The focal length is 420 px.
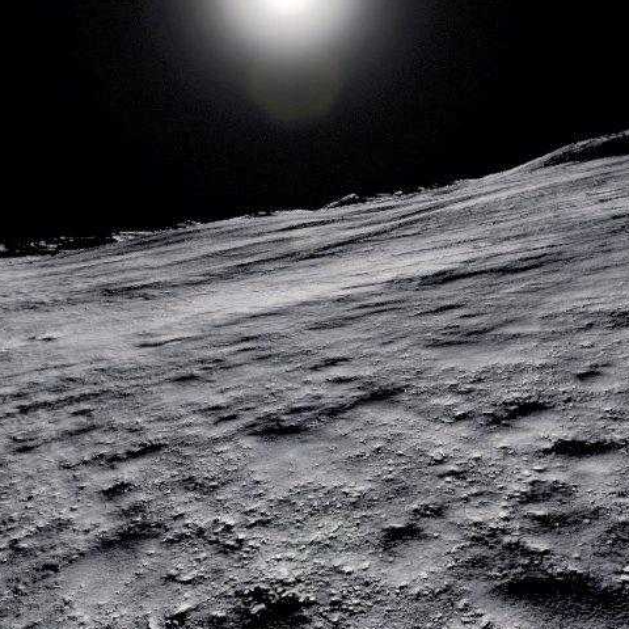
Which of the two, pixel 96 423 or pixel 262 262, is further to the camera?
pixel 262 262

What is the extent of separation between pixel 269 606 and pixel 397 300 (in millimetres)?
10762

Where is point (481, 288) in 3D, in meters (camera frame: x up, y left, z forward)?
(0.77, -5.00, 12.61)

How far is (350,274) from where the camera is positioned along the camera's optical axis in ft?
67.1

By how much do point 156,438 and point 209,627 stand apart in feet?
13.5

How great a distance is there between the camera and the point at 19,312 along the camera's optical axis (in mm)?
26465

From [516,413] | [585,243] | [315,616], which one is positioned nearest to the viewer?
[315,616]

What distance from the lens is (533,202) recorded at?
27302 mm

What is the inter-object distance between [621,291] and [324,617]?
961 cm

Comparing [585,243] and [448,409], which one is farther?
[585,243]

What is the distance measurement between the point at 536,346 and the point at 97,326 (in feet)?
59.9

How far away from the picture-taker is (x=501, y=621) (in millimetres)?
3112

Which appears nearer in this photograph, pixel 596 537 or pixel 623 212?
pixel 596 537

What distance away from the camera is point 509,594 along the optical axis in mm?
3299

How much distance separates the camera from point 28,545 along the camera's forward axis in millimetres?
5066

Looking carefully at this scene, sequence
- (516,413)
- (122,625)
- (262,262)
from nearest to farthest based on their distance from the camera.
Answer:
1. (122,625)
2. (516,413)
3. (262,262)

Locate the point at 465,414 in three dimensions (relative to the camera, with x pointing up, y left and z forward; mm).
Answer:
(-1406, -2124, 5932)

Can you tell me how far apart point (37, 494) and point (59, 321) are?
18.8 metres

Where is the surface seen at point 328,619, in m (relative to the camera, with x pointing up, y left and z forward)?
(-2.45, -0.11, 3.40)

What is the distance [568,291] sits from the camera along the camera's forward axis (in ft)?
34.2

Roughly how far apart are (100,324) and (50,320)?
530cm

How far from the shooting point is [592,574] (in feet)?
10.9

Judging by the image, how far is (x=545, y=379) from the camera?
6454 mm
